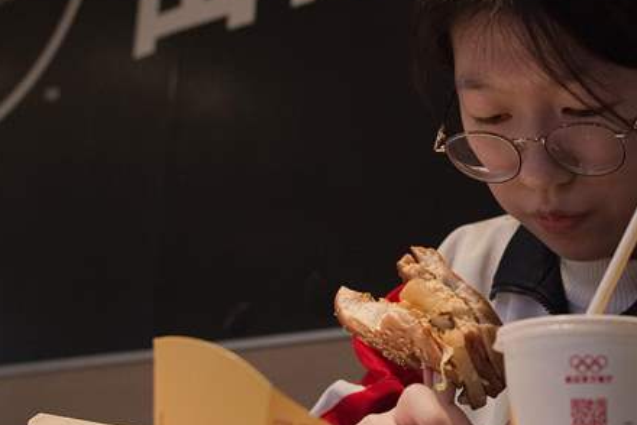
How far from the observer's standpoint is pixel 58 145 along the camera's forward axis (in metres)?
2.80

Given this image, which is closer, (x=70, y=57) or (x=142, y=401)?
(x=142, y=401)

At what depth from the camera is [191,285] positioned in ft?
7.77

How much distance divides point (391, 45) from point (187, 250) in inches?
25.7

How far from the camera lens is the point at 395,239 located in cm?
198

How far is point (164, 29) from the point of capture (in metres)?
2.62

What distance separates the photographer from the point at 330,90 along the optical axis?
221 cm

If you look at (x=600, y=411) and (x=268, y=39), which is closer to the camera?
(x=600, y=411)

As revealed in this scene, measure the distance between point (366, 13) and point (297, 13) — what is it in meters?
0.20

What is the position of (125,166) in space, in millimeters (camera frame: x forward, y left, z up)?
(2621, 440, 107)

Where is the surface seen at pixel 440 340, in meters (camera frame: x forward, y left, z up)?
(0.72, -0.08, -0.08)

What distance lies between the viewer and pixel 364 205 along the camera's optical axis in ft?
6.77

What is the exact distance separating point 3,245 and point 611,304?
2.13m

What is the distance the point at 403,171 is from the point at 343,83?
0.27 meters

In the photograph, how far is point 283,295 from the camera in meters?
2.17

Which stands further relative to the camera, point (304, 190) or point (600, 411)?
point (304, 190)

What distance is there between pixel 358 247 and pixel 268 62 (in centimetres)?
51

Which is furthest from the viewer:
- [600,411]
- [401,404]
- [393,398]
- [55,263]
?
[55,263]

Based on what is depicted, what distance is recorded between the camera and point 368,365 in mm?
1194

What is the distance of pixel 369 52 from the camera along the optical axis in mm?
2140

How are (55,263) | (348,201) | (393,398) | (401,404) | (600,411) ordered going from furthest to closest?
1. (55,263)
2. (348,201)
3. (393,398)
4. (401,404)
5. (600,411)

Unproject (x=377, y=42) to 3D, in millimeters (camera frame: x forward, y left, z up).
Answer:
(2127, -113, 328)

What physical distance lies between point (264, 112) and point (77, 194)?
2.02 feet
